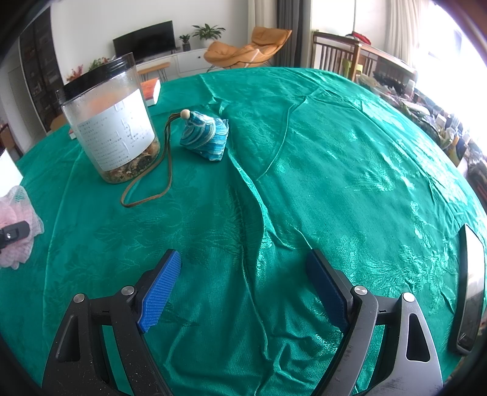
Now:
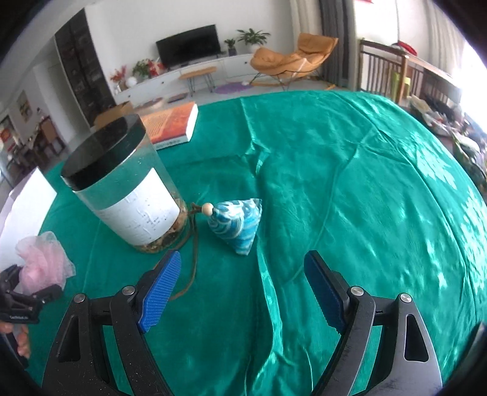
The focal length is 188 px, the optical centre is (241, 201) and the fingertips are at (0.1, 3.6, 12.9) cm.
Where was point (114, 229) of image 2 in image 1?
[94, 149]
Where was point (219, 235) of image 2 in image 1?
[192, 145]
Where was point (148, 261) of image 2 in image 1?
[121, 189]
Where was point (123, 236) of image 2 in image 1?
[101, 156]
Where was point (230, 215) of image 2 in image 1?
[204, 119]
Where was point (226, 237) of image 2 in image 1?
[200, 144]
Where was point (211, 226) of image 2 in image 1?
[186, 136]
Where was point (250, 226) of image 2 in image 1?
[221, 133]
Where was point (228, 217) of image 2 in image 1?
[203, 120]
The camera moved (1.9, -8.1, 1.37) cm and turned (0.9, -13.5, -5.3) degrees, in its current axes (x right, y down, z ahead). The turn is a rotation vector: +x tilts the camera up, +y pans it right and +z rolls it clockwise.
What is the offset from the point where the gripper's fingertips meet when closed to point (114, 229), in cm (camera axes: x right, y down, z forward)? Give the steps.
Match in image 1: (94, 149)
Lens distortion: too large to triangulate
Depth by eye: about 13.8 cm
Right of the camera: about -11.2 cm
Down from the camera: about 2.5 cm
From the fingertips = (right, down, depth) - fingertips = (-11.2, 2.5, 13.8) - (0.1, 3.6, 12.9) = (-11.3, -1.1, 0.9) cm
Between the fingers? no
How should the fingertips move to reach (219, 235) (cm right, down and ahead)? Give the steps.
Match in image 1: (192, 145)
Lens distortion: small
With the camera's turn undone = (192, 145) rotated by (-0.9, 13.5, 5.3) degrees = (242, 148)
Disparity in y = 148 - 235 = -87 px
Pixels from centre = 148 - 201 = -53 px
Depth = (focal length * move down - pixels from centre * move ahead) / disparity = (188 * (-8.1) - (-53) * 1.37) / (-87) = (-1522.8 - (-72.61)) / (-87) = -1450.19 / (-87) = 16.7 cm
Right of the camera = (x - centre x) * depth / focal length = (219 - 241) * 16.7 / 188 = -2.0 cm
Down from the camera = (y - centre y) * depth / focal length = (235 - 201) * 16.7 / 188 = 3.0 cm
From the fingertips = (right, down, depth) - fingertips = (-2.0, 3.0, 16.7) - (0.1, 3.6, 12.9) = (-2.1, -0.6, 3.8) cm
Between the fingers? no
